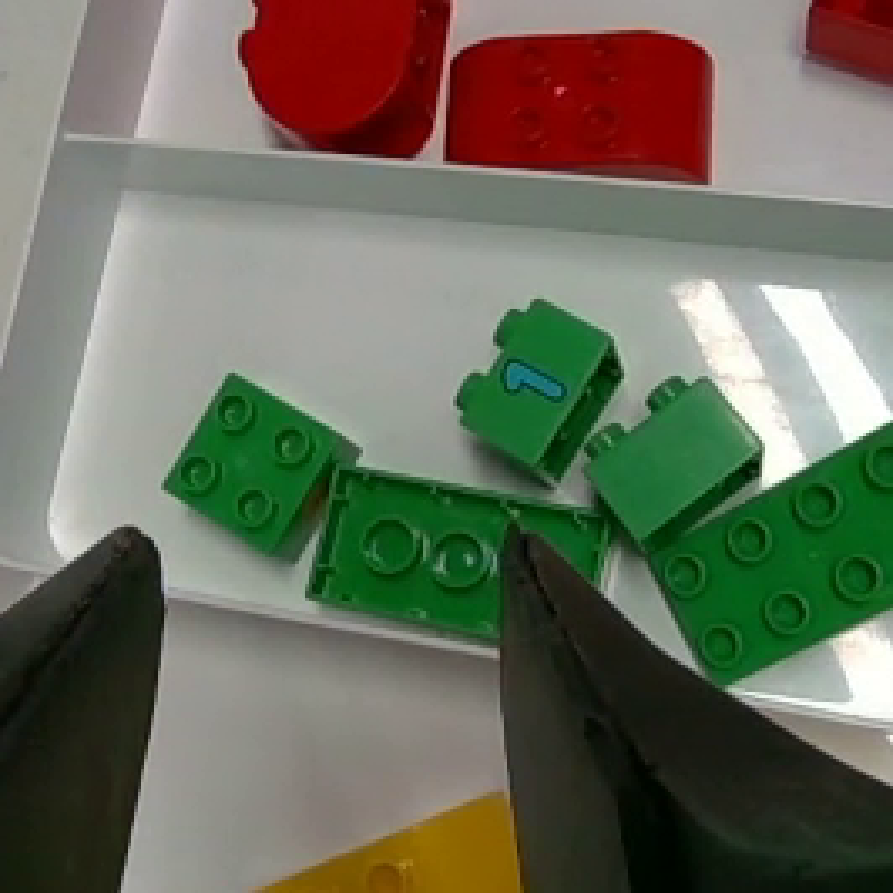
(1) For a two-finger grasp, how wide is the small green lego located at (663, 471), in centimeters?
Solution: 2.1 cm.
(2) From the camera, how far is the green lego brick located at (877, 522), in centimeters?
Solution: 25.3 cm.
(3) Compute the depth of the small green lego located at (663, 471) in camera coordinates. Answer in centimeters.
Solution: 26.3 cm.
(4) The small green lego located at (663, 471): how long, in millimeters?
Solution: 31 mm.
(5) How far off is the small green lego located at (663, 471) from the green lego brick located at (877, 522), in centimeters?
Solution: 4.2 cm.
